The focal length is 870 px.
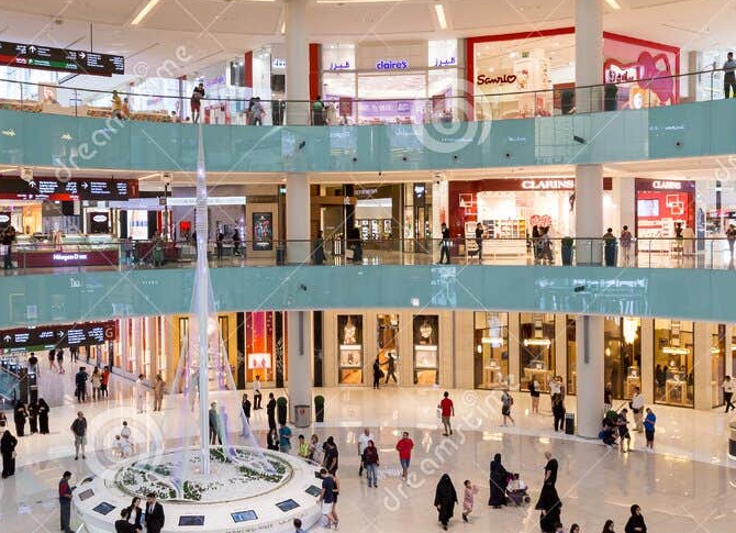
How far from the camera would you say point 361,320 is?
117 ft

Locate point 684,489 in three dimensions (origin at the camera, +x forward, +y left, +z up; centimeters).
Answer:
(2146, -755, -542)

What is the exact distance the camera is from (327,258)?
89.7ft

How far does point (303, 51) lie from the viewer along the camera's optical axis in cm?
2906

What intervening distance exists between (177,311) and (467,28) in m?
16.4

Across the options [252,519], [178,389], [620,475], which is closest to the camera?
[252,519]

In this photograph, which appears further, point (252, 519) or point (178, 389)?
point (178, 389)

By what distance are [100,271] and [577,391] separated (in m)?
15.2

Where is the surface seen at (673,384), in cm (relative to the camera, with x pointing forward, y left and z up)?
(3237, -1093, -432)

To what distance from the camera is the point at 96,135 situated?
23454 mm

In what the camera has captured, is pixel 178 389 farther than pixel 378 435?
Yes

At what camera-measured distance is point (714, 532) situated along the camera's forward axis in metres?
18.2

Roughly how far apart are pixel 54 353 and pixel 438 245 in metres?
22.9

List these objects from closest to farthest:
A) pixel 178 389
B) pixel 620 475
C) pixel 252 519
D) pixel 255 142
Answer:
pixel 252 519, pixel 620 475, pixel 255 142, pixel 178 389

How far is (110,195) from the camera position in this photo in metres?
25.3

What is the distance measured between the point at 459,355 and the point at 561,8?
528 inches

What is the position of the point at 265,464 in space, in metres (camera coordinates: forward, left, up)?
(21.08, 2.59, -4.91)

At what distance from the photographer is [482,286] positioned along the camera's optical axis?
2658 centimetres

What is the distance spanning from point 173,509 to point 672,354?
21.0m

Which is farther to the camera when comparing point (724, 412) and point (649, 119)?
point (724, 412)

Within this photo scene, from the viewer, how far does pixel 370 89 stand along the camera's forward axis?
35785mm

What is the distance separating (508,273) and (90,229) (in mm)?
15642

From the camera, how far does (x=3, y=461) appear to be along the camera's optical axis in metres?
21.6
